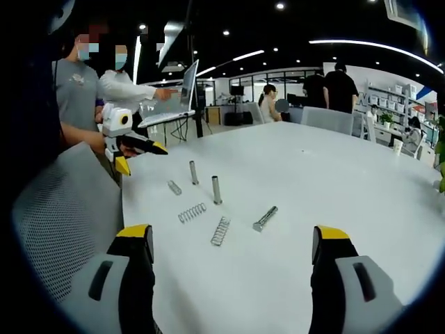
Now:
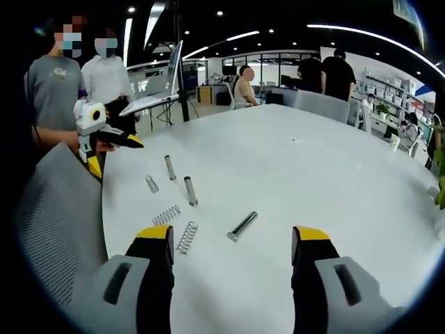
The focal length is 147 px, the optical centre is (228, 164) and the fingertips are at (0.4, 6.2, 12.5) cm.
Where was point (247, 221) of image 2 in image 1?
[270, 214]
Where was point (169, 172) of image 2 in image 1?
[192, 176]
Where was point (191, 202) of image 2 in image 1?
[216, 201]
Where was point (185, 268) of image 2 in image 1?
[217, 258]
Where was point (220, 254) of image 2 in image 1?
[248, 242]
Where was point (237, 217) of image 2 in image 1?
[260, 211]
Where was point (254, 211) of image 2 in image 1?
[274, 206]
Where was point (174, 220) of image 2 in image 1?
[199, 216]
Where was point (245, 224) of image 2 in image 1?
[268, 216]
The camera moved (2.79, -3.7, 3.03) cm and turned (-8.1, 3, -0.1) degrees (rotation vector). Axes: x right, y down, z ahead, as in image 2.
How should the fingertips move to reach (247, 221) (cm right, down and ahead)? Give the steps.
Same point in image 1: (270, 214)
Lens distortion: small
With the camera's turn undone = (270, 214) rotated by (8.1, -3, 0.1) degrees = (260, 191)
Disparity in y = 191 - 221 = -30 px
Pixels from centre = 191 - 164 = 27 px
Depth = (focal length × move down - pixels from centre × move ahead) / disparity = (147 × (-3.7) - 27 × 3.03) / (-30) = (-543.9 - 81.81) / (-30) = -625.71 / (-30) = 20.9 cm
Right of the camera ≈ 2.9 cm
Down from the camera ≈ 8.6 cm
From the fingertips = (right, down, depth) - fingertips = (2.9, 8.6, 20.9) - (0.4, 6.2, 12.5) = (2.5, 2.4, 8.4) cm
Would the fingertips close on that exact spot? no
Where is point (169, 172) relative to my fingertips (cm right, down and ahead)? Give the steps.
Same point in image 1: (192, 176)
Lens distortion: small
With the camera's turn undone = (192, 176) rotated by (8.1, -3, 0.1) degrees = (184, 155)
Disparity in y = 155 - 172 = -17 px
Pixels from centre = 155 - 164 = -9 px
Depth = (focal length × move down - pixels from centre × move ahead) / disparity = (147 × (-3.7) - (-9) × 3.03) / (-17) = (-543.9 - (-27.27)) / (-17) = -516.63 / (-17) = 30.4 cm
Right of the camera ≈ -12.9 cm
Down from the camera ≈ 1.7 cm
From the fingertips = (right, down, depth) - fingertips = (-12.9, 1.7, 30.4) - (0.4, 6.2, 12.5) = (-13.3, -4.5, 17.9) cm
Would the fingertips close on that exact spot? no
